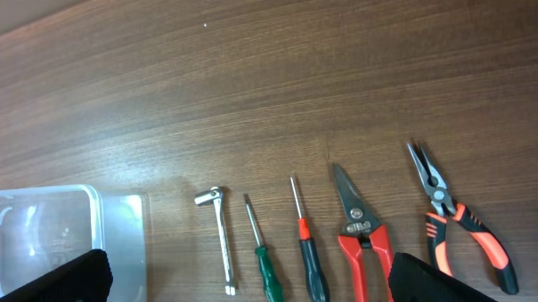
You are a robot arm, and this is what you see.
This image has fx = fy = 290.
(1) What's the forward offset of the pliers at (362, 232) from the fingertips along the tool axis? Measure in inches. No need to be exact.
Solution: 7 inches
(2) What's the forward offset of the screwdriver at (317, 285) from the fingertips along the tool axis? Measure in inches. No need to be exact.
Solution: 6 inches
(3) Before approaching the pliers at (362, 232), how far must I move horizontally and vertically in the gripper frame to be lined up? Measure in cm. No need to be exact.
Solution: right 12 centimetres; down 13 centimetres
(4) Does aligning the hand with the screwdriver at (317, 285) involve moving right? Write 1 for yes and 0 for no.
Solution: 1
